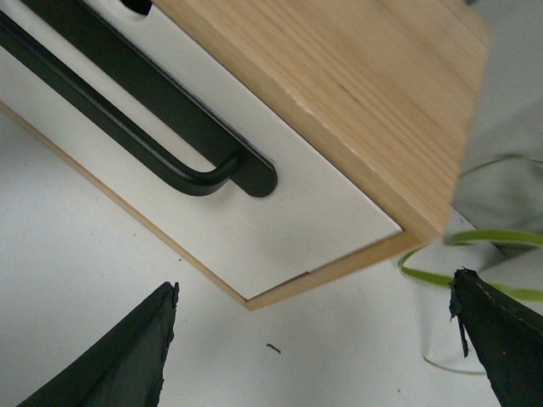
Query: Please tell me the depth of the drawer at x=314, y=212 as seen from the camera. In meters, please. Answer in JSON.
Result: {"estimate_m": 0.172}
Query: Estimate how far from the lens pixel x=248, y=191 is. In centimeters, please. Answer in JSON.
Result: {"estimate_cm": 18.3}
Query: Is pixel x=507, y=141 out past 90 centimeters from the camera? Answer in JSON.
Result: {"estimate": false}
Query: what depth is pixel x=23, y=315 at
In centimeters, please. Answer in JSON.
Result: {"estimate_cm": 24.1}
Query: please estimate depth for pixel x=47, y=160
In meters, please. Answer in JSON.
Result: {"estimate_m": 0.292}
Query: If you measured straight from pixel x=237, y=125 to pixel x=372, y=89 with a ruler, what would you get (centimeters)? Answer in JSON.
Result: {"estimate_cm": 6.9}
